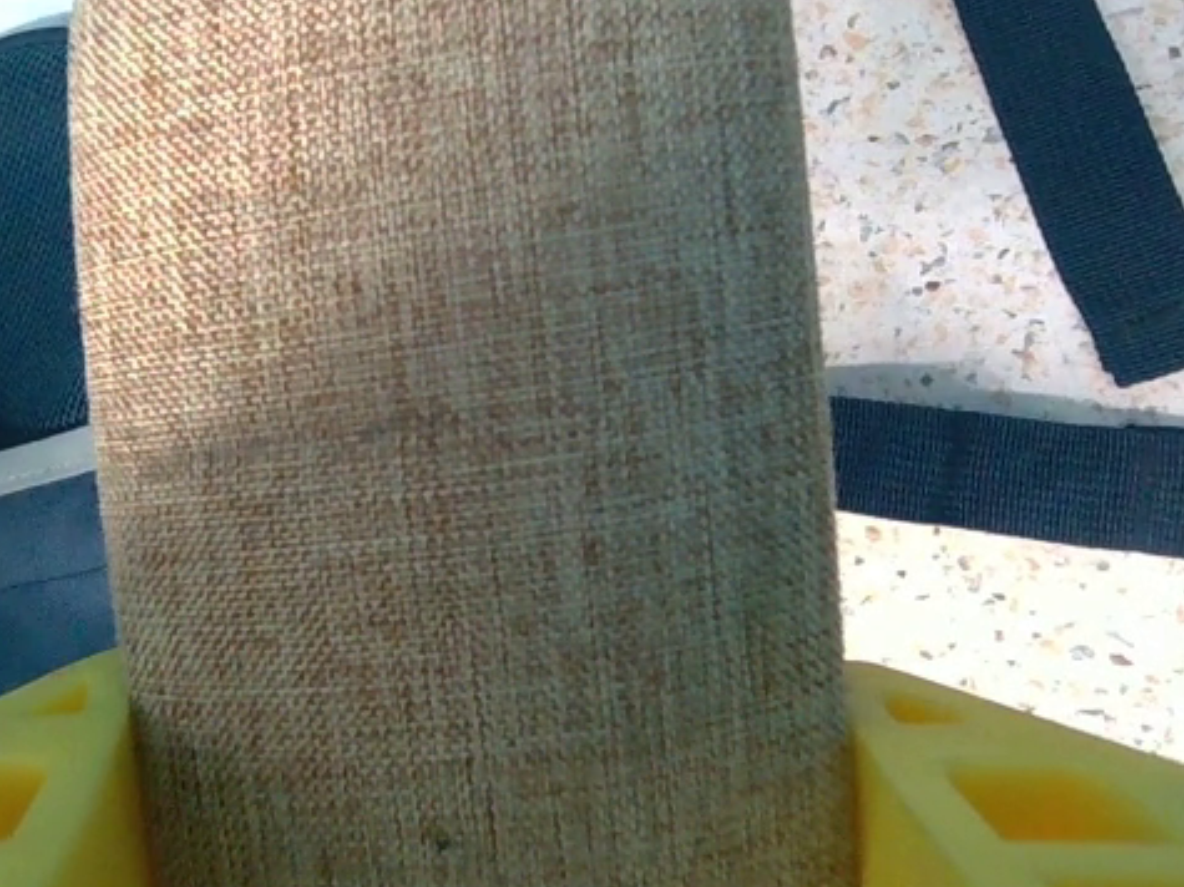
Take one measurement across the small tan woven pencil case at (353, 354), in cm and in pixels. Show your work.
Physical span: about 5.4 cm
Edges: (87, 371), (819, 327)
Span in pixels = sqrt((819 - 87)^2 + (371 - 327)^2) = 733 px
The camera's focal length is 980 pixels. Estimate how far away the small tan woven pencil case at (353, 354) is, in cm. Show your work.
Distance from the camera = focal length * physical span / span in pixels = 980 * 5.4 / 733 = 7.2 cm
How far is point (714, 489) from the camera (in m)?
0.068
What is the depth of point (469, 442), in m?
0.068
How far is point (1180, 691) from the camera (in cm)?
18.5
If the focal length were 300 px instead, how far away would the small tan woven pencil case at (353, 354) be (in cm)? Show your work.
Distance from the camera = focal length * physical span / span in pixels = 300 * 5.4 / 733 = 2.2 cm
